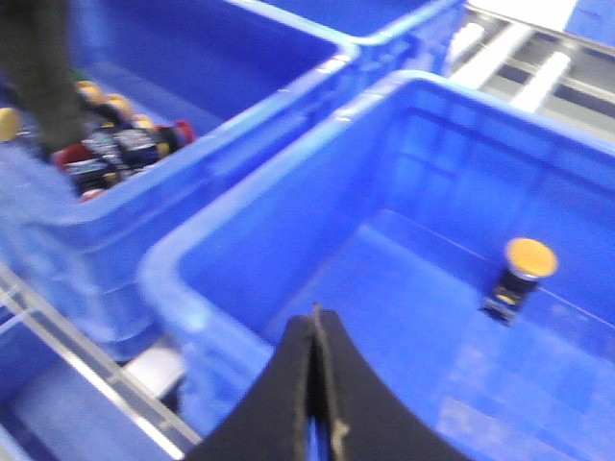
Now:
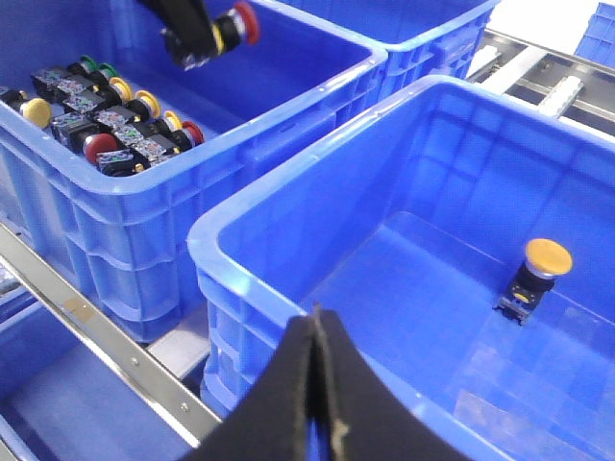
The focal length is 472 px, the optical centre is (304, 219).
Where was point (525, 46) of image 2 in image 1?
[509, 23]
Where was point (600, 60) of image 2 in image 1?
[589, 35]
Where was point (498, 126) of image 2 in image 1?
[475, 123]
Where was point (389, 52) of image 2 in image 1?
[361, 46]
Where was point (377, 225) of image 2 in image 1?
[358, 225]
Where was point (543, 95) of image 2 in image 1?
[530, 74]
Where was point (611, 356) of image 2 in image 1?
[600, 354]
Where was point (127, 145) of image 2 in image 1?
[96, 153]
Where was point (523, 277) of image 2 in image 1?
[507, 278]
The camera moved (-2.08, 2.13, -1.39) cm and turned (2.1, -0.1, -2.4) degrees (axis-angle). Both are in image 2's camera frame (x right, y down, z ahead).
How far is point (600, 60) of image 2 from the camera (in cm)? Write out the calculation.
Match in image 1: (589, 35)
Lens distortion: small
With the camera's turn undone = (589, 35) rotated by (-2.1, 0.1, 2.4) degrees = (593, 66)
Parallax in x = 593 - 600 = -7 px, too small to triangulate
Depth by eye: about 126.3 cm
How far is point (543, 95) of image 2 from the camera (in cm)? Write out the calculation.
Match in image 1: (530, 74)
Lens distortion: small
With the camera's turn undone = (530, 74) rotated by (-2.1, 0.1, 2.4) degrees = (534, 102)
Parallax in x = 534 - 543 = -9 px, too small to triangulate
Depth by eye: about 99.0 cm
